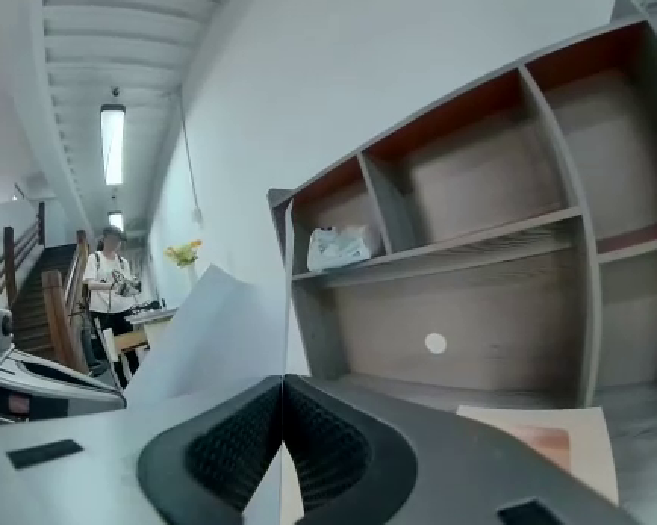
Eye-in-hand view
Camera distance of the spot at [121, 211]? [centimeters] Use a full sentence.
The camera's distance to the spot at [121, 211] comes out to 294.8 centimetres.
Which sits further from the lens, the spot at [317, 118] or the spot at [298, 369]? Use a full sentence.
Of the spot at [298, 369] and the spot at [317, 118], the one farther from the camera is the spot at [298, 369].
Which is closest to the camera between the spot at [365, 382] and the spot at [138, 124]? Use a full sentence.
Measured from the camera, the closer of the spot at [365, 382] and the spot at [138, 124] is the spot at [365, 382].
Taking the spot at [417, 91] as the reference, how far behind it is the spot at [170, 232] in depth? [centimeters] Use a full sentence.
Along the optical axis, the spot at [170, 232] is offset behind the spot at [417, 91] by 168.8 centimetres.
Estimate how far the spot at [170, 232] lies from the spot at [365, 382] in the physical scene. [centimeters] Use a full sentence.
The vector from the spot at [365, 382] to the spot at [170, 232] has a length of 248.6 centimetres.
